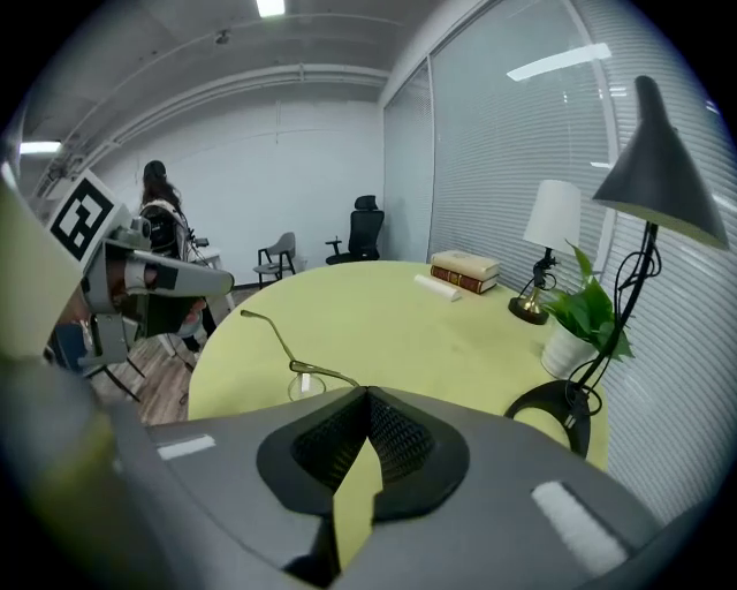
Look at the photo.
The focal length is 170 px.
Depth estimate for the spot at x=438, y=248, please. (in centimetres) about 124.1 cm
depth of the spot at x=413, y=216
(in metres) about 1.523 m
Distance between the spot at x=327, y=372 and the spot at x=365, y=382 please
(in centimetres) about 6.5 cm
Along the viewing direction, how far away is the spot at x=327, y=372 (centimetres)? about 27.0 cm
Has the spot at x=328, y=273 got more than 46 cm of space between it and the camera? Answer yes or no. yes
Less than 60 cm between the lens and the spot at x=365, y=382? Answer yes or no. yes
